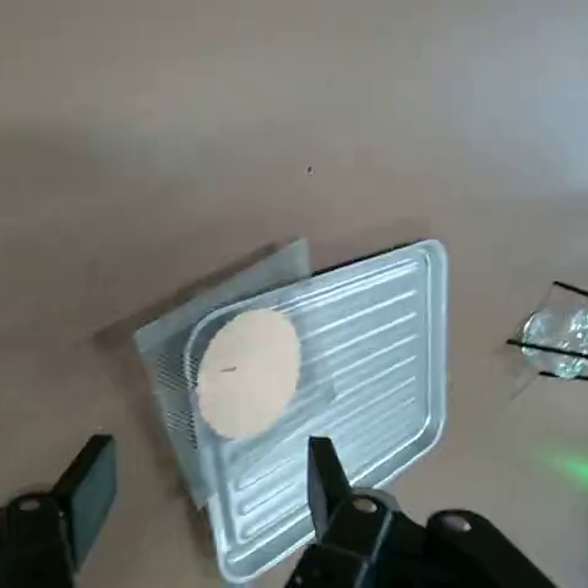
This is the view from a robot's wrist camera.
How far does the camera sit from the ribbed silver tray seen at (x=368, y=319) (cm)? Roughly is fine. Leave out the unit.
37
What two moves in the plane at right angles to the fingers would put the TCP in line with the ribbed silver tray seen at (x=368, y=319) (cm)? Roughly is fine.
11 right, 1 up
